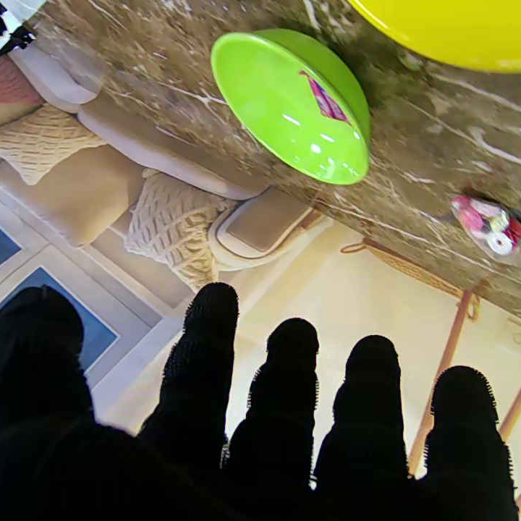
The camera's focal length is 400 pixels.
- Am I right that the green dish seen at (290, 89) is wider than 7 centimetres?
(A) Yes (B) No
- (A) Yes
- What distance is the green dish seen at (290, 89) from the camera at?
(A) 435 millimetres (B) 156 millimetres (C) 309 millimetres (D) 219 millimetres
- (C) 309 millimetres
